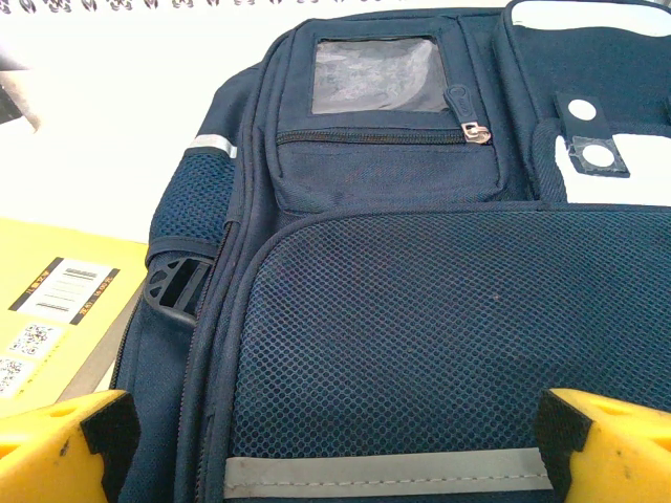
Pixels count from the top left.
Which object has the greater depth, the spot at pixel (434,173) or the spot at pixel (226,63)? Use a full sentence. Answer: Between the spot at pixel (434,173) and the spot at pixel (226,63), the one lying at greater depth is the spot at pixel (226,63).
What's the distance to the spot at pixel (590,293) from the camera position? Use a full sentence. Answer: The camera is separated from the spot at pixel (590,293) by 13.6 cm.
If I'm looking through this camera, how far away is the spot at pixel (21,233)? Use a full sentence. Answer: The distance from the camera to the spot at pixel (21,233) is 22.4 cm.
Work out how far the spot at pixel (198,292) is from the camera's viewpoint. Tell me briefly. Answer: The depth of the spot at pixel (198,292) is 16.8 cm.
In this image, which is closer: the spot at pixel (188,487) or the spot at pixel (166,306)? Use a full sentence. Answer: Looking at the spot at pixel (188,487) and the spot at pixel (166,306), the camera sits closer to the spot at pixel (188,487).
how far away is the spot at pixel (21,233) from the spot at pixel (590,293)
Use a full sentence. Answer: The distance separating the spot at pixel (590,293) and the spot at pixel (21,233) is roughly 27.3 cm.
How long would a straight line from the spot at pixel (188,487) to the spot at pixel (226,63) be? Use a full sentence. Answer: Measured in 3D, the distance from the spot at pixel (188,487) to the spot at pixel (226,63) is 37.8 cm.
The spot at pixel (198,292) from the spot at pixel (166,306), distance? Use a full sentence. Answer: The actual distance between the spot at pixel (198,292) and the spot at pixel (166,306) is close to 1.3 cm.
